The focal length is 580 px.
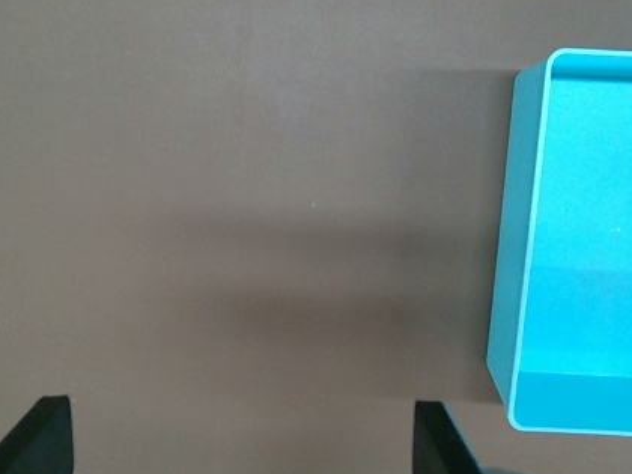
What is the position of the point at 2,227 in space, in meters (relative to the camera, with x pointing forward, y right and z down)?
(0.577, -0.321, -0.009)

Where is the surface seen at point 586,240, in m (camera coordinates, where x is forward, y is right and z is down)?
(0.583, 0.264, 0.002)

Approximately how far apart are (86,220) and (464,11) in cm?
41.9

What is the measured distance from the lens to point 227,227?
57.8 centimetres

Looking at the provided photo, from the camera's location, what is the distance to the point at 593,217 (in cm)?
57.8

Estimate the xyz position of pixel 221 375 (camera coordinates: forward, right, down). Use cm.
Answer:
(61.2, -9.9, 14.4)

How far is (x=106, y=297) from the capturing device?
0.593 meters

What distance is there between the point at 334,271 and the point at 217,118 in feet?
0.626

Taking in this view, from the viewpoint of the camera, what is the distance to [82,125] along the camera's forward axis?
0.556 meters

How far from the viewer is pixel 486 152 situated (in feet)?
1.852

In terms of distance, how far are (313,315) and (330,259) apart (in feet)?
0.198

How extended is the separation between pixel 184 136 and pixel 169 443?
328 mm

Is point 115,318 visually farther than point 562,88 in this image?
Yes

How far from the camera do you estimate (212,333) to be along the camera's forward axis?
1.974 ft

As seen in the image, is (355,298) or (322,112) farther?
(355,298)

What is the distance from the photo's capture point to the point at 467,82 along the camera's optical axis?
0.551 m

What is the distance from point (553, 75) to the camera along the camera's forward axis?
0.546 metres

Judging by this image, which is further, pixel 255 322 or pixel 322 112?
pixel 255 322

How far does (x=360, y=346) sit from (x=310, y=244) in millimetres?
118

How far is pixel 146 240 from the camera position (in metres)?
0.581

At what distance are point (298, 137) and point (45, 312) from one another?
31.9 centimetres
